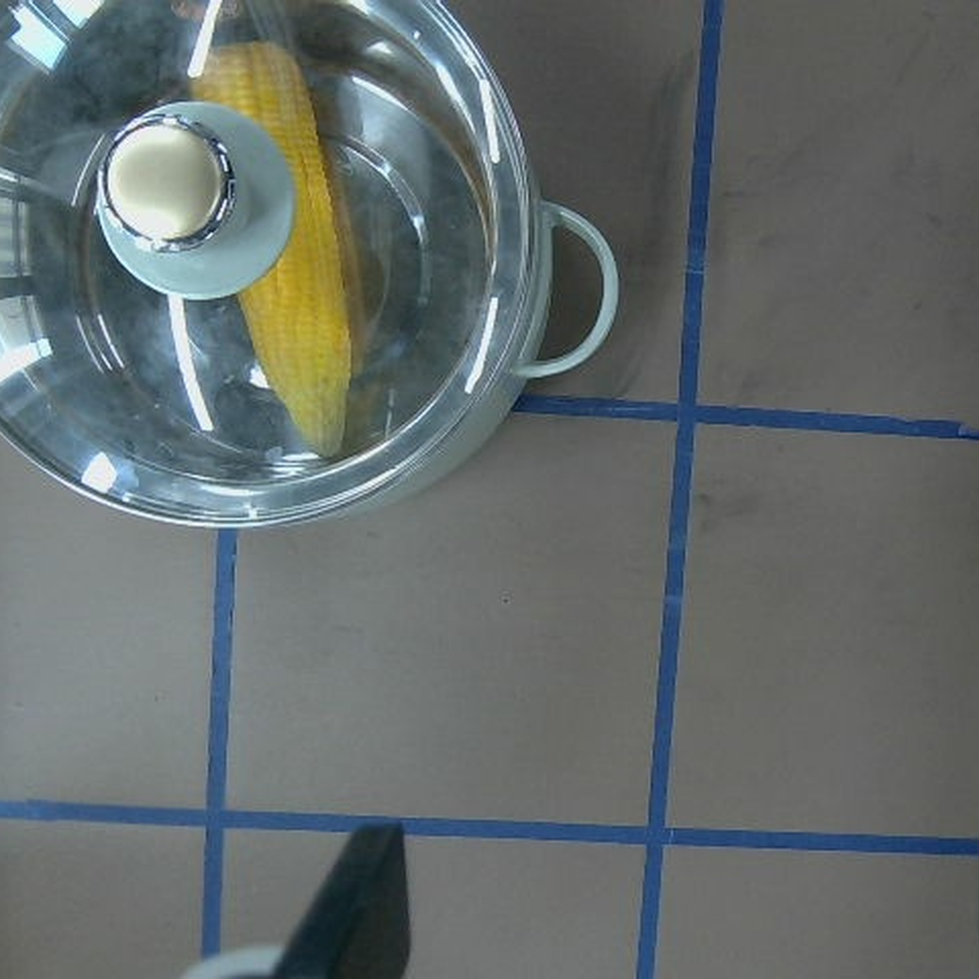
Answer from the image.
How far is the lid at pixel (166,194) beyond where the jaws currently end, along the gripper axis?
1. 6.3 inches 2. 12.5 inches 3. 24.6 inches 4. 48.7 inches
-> 1. 6.3 inches
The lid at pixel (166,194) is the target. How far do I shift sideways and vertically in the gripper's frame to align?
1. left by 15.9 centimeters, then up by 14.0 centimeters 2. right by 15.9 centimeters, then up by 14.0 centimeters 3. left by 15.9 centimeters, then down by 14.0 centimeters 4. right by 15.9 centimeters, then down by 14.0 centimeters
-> 1. left by 15.9 centimeters, then up by 14.0 centimeters
